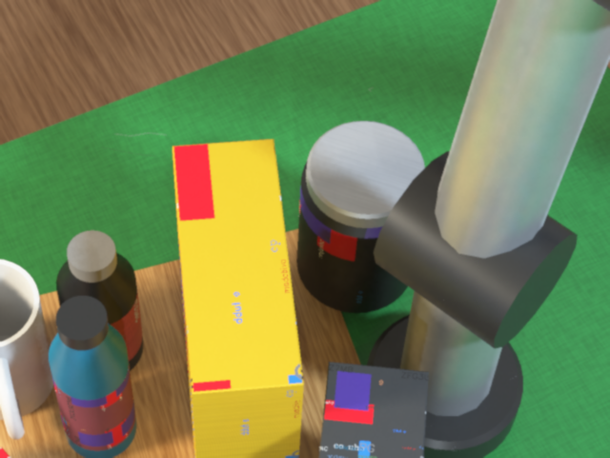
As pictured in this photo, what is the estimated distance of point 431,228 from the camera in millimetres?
879

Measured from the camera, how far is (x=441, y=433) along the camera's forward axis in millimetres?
1021

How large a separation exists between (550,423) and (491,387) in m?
0.058

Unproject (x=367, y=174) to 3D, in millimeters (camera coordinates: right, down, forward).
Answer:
(40, -35, 1019)

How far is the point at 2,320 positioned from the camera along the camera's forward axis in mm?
1066

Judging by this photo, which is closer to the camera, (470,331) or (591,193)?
(470,331)

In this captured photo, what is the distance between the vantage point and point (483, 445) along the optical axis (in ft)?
3.369

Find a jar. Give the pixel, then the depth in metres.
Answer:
(352,213), 1.003 metres

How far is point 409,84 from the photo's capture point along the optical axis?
1218mm

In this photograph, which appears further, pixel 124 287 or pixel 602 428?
pixel 602 428

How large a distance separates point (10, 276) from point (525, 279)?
1.132 feet

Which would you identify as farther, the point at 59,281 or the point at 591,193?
the point at 591,193

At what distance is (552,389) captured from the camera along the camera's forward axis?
1.081 metres

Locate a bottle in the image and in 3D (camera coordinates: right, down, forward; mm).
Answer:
(91, 380), at (-128, 91, 949)

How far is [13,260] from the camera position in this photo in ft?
3.680

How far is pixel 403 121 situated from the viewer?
47.19 inches

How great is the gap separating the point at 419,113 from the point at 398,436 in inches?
14.98

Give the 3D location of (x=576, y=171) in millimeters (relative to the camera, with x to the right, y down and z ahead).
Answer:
(203, -43, 1179)

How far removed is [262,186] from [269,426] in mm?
139
